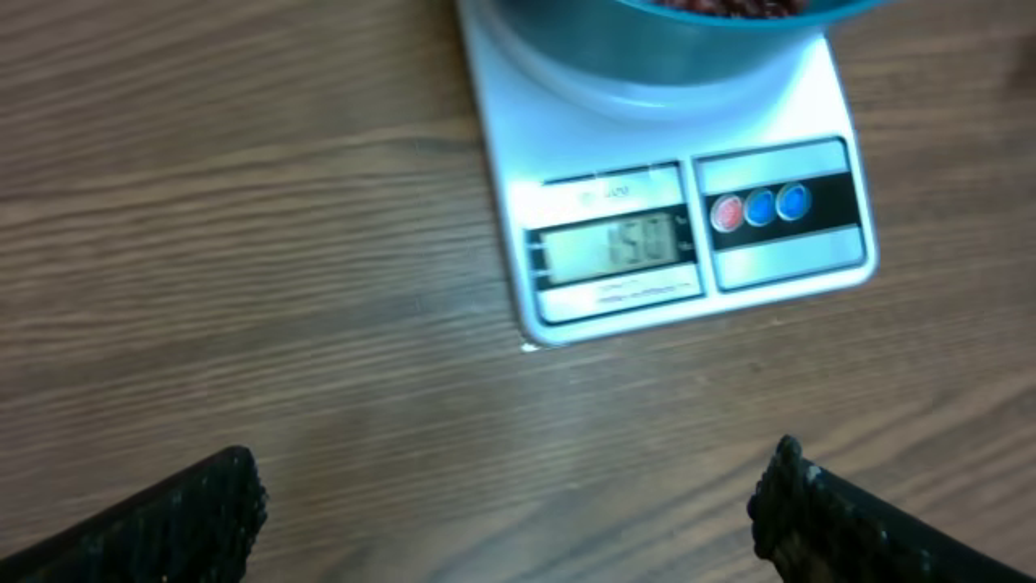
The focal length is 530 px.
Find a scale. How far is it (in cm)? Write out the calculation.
Position in the image: (682, 191)
Edge pixels: (494, 175), (847, 107)
Size in pixels = √((847 − 494)² + (175 − 107)²) = 359 px
Actual size ≈ 15.3 cm
Distance from the camera = focal length × actual size / size in pixels = 530 × 15.3 / 359 = 22.6 cm
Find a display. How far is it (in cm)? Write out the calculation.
Position in the image: (612, 248)
Edge pixels: (545, 260), (674, 235)
Size in pixels = √((674 − 545)² + (260 − 235)²) = 131 px
Actual size ≈ 5.3 cm
Distance from the camera = focal length × actual size / size in pixels = 530 × 5.3 / 131 = 21.4 cm
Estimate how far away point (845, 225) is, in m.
0.22
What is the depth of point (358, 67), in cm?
22.8
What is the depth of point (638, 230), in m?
0.21
